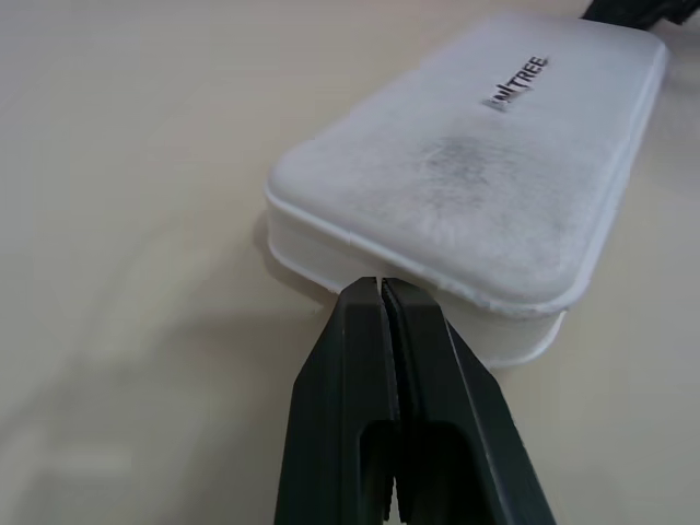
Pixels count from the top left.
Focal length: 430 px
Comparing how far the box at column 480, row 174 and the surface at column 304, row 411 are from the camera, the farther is the box at column 480, row 174.
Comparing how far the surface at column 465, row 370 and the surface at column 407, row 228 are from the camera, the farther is the surface at column 407, row 228.
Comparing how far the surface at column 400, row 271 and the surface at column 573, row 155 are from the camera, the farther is the surface at column 573, row 155.
